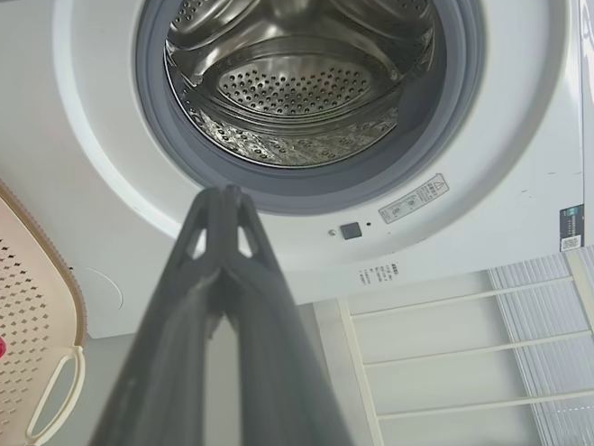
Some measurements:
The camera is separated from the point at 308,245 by 0.594 m.
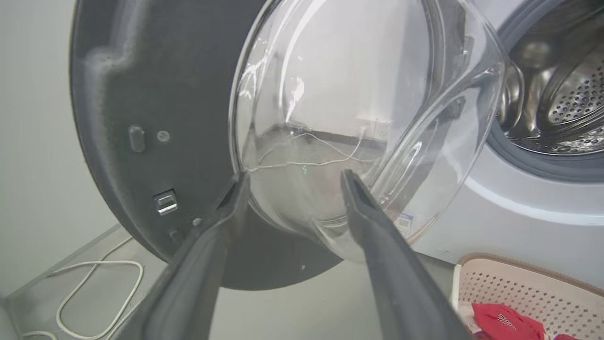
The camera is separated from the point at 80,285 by 0.648 m.
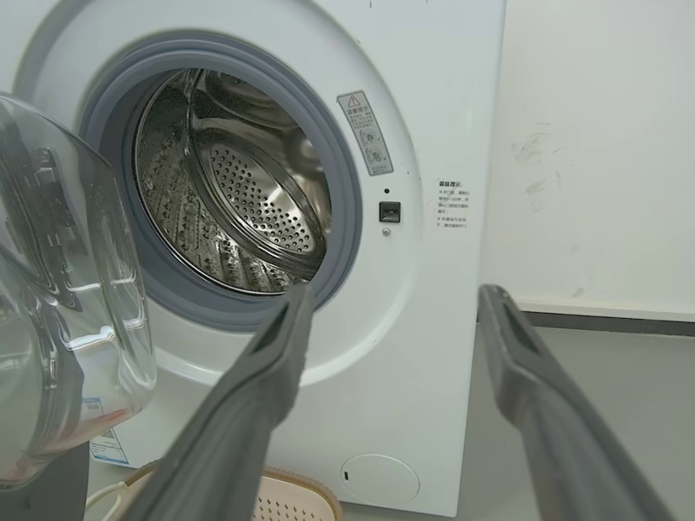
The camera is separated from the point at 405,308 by 0.467 m.
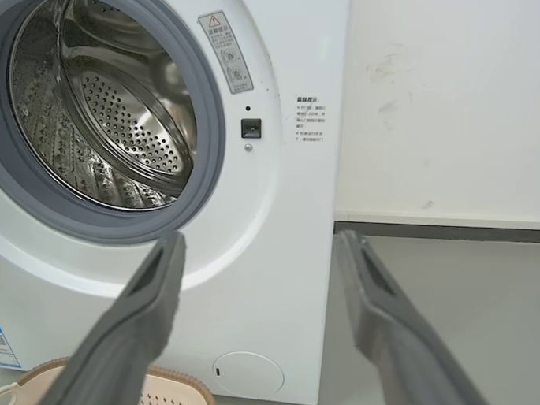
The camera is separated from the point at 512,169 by 1.018 m.
